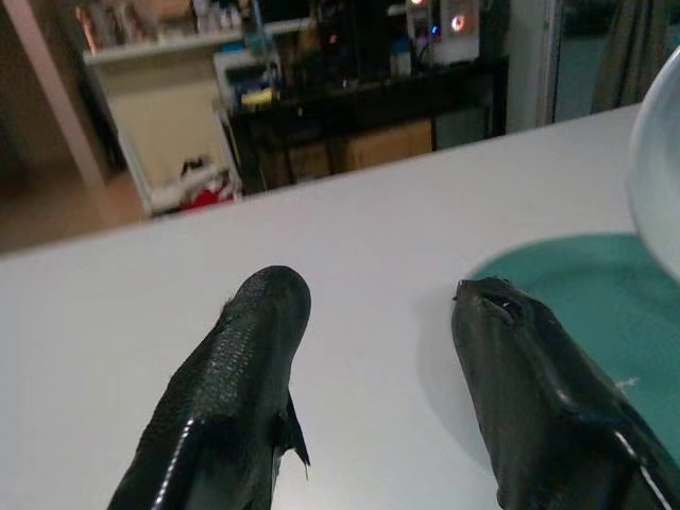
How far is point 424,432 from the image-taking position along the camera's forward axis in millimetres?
230

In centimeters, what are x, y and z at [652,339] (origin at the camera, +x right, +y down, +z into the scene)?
(18.0, 5.0, 24.9)

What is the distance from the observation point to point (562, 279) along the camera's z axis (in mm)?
300

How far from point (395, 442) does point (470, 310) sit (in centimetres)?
16.3

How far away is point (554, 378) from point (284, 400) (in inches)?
1.76

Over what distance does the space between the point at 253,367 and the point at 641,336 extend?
0.27 meters

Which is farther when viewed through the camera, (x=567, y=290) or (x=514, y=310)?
(x=567, y=290)

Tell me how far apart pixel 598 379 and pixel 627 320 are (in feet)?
0.81

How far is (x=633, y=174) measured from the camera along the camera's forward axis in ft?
0.64

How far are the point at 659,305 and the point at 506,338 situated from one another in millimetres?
258

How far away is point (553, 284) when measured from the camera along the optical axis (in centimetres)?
29.8

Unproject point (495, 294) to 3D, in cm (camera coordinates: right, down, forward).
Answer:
(2.9, 0.8, 8.3)

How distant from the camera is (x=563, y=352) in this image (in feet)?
0.22

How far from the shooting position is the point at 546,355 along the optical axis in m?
0.07

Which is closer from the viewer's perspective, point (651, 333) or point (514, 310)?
point (514, 310)

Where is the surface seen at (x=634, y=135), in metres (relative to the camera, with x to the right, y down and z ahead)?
(0.131, -0.053, 0.193)

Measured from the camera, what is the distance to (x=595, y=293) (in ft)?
0.94

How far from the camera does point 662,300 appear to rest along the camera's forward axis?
0.892 feet

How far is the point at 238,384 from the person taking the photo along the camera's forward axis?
0.205 ft

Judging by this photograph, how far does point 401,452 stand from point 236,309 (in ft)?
0.58
